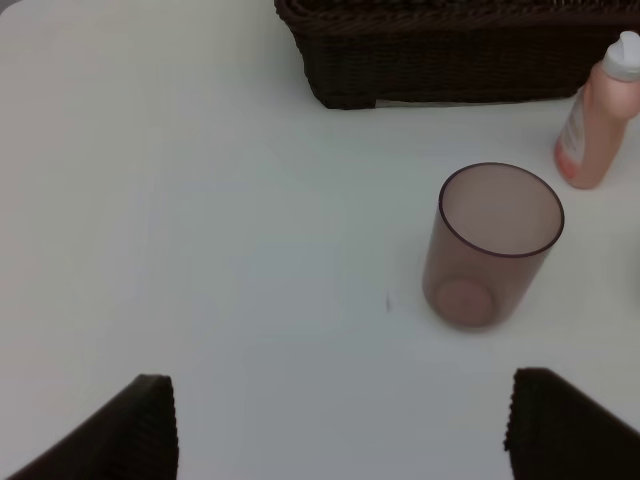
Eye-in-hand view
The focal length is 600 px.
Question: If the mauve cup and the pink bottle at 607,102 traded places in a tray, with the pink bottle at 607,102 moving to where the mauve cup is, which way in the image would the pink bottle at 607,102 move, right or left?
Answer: left

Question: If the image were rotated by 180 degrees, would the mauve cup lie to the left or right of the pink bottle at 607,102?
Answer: right

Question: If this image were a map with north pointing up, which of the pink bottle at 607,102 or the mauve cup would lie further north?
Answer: the pink bottle

